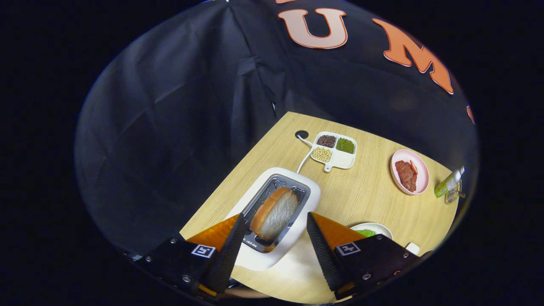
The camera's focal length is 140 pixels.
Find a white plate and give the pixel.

(374, 227)

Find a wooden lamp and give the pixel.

Wooden lamp not visible

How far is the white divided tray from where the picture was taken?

42.5 cm

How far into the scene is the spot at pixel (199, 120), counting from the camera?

61.9 cm

